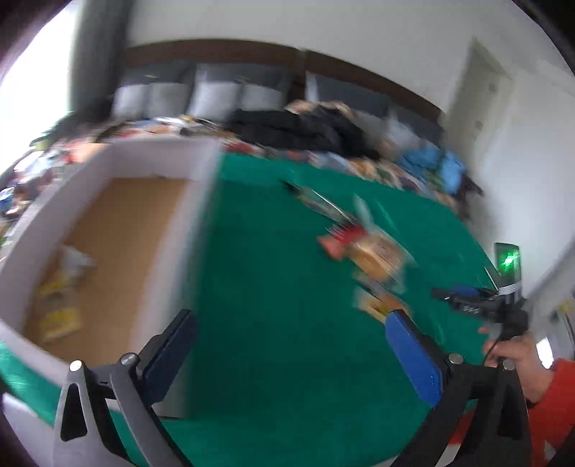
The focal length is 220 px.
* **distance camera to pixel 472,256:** 549 mm.
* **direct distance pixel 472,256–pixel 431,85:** 1673 mm.
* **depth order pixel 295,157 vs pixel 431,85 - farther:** Pixel 431,85.
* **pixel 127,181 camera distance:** 410 mm.
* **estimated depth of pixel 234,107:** 1053 mm.
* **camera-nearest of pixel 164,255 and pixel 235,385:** Pixel 235,385.
